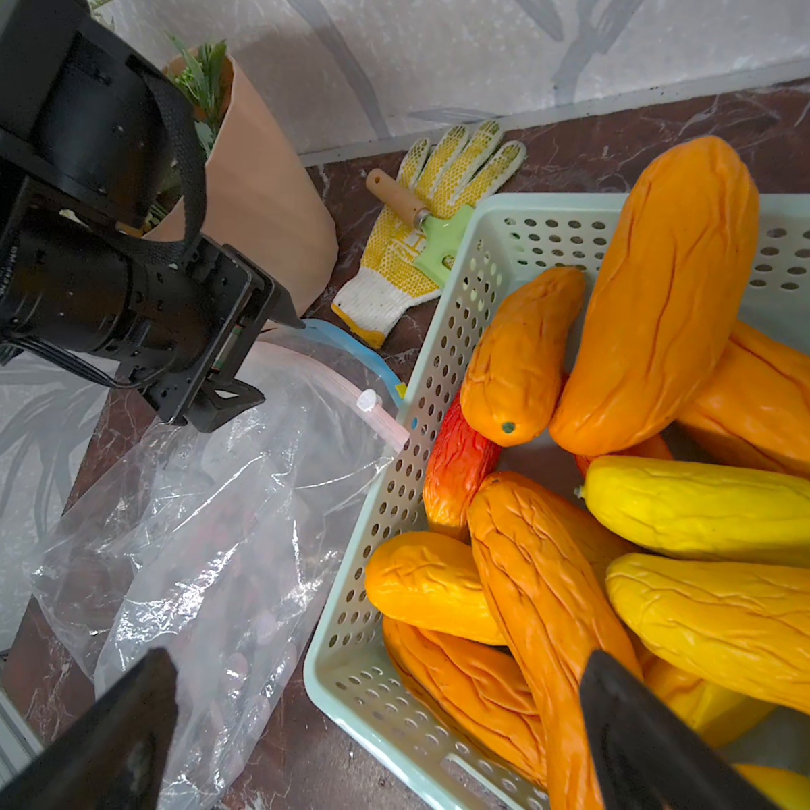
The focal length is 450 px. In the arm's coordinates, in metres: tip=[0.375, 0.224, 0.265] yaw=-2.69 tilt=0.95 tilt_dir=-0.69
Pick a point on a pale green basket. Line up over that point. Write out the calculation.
Pale green basket: pixel (441, 350)
Spot straight below the gripper: (538, 630)
Gap right in the picture ≈ -0.052 m
Gap up in the picture ≈ 0.168 m
Picture right, in the arm's axes = (cos(yaw), sin(yaw)) = (cos(-2.69), sin(-2.69)) = (-0.900, -0.436)
Picture up, in the arm's axes = (-sin(yaw), cos(yaw)) = (0.436, -0.900)
Move = gap right × picture right + gap up × picture up = -0.052 × (-0.900, -0.436) + 0.168 × (0.436, -0.900) = (0.120, -0.129) m
Goal = tip + move = (0.375, 0.224) + (0.120, -0.129) = (0.495, 0.095) m
Length of the move = √(0.120² + (-0.129)²) = 0.176 m
Lined up before the move (within 0.02 m)? 0.176 ≥ 0.02, so no
